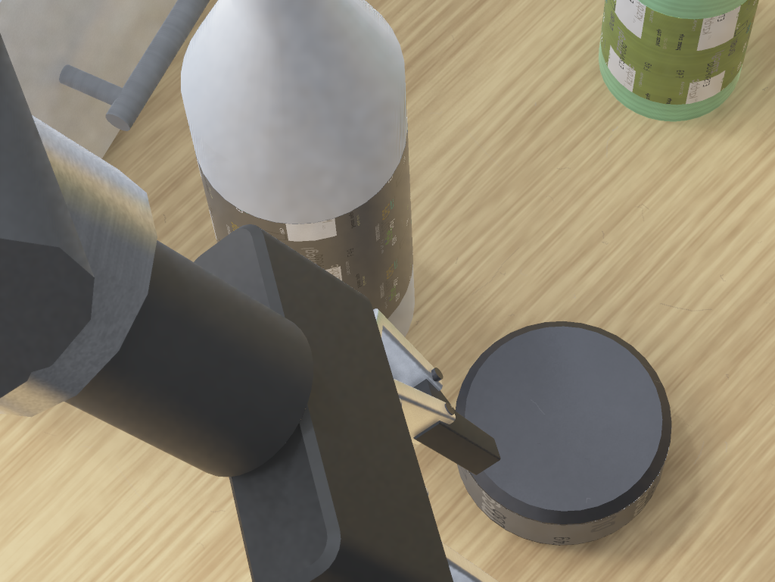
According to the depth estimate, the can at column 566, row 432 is 79.0 centimetres from the camera.
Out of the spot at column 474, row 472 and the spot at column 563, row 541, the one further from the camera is the spot at column 563, row 541.
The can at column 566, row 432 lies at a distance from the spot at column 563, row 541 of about 4.4 centimetres.
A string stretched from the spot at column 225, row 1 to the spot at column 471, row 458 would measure 17.2 centimetres.
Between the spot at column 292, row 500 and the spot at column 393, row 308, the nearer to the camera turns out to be the spot at column 292, row 500.
